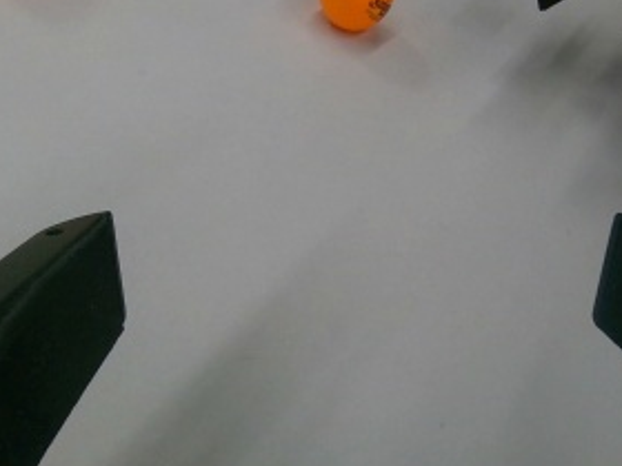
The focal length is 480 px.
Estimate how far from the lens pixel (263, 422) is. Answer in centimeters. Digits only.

14

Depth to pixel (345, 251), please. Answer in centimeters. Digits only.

18

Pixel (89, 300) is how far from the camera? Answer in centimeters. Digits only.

8

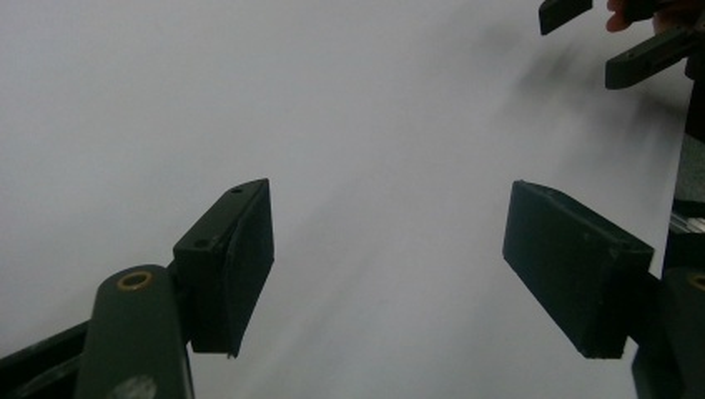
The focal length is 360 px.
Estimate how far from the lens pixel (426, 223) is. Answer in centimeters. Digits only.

21

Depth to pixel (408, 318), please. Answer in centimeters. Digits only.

18

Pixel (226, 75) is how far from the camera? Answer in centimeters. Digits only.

24

